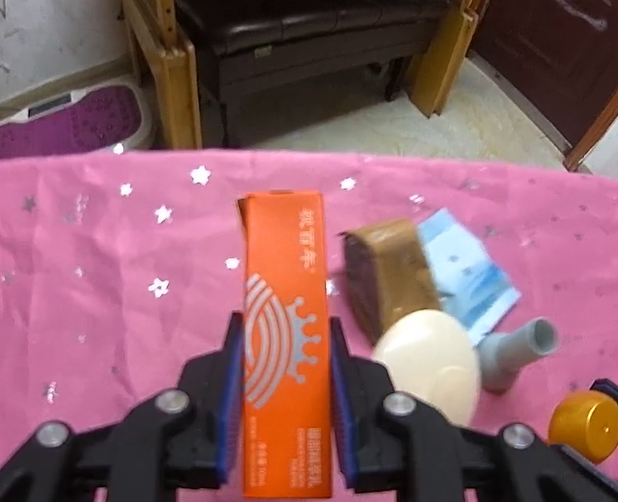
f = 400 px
sensor-to-orange carton seen at (285, 306) distance: 0.11 m
sensor-to-pink star-print table seen at (53, 281) distance: 0.18 m
sensor-to-spot at pixel (44, 122) distance: 1.03 m
sensor-to-spot at pixel (516, 153) distance: 1.46 m
sensor-to-spot at pixel (557, 72) distance: 1.38 m
sensor-to-spot at pixel (552, 108) distance: 1.49 m
measured distance the orange carton seen at (285, 306) to the pink star-print table seen at (53, 281): 0.15 m
the spot at pixel (101, 291) z distance from camera: 0.18 m
